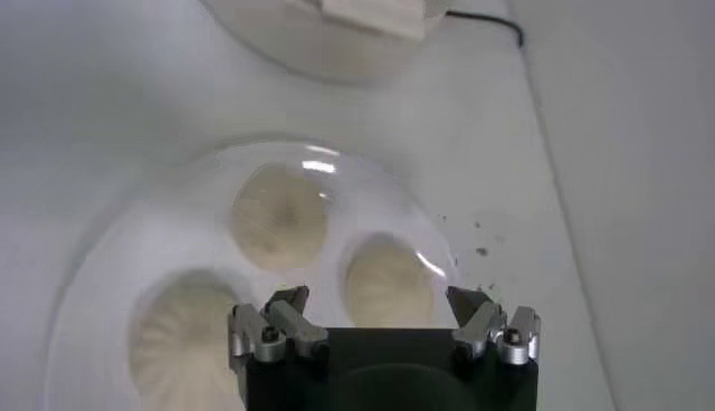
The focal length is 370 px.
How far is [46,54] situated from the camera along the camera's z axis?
29.0 cm

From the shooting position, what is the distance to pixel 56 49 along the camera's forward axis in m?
0.293

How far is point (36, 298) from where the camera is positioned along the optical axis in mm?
245

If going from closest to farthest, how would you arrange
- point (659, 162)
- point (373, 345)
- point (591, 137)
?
point (373, 345), point (659, 162), point (591, 137)

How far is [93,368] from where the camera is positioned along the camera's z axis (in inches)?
9.28

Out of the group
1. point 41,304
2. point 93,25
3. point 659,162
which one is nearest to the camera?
point 41,304

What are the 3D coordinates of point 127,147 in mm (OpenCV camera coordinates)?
(-187, -49, 294)

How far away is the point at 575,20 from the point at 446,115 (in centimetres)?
21.4

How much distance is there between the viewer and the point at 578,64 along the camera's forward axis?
466mm

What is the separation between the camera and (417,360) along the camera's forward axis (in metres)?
0.145

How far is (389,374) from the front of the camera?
135 mm

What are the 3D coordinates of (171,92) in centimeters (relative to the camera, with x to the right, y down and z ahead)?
(-16.6, -10.3, 32.1)

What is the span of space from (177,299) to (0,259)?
0.118 metres

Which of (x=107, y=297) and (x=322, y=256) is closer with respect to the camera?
(x=107, y=297)

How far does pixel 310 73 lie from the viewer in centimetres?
37.1

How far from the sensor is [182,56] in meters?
0.335

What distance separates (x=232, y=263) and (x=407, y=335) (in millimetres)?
184

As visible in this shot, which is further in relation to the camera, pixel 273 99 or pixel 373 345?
pixel 273 99

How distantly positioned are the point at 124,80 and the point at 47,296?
17.7 cm

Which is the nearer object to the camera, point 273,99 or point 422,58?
point 273,99

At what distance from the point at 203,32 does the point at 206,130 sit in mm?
103

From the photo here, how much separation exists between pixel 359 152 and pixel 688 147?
1.074 ft

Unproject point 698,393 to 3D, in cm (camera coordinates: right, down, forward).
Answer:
(33.1, 18.0, 36.2)
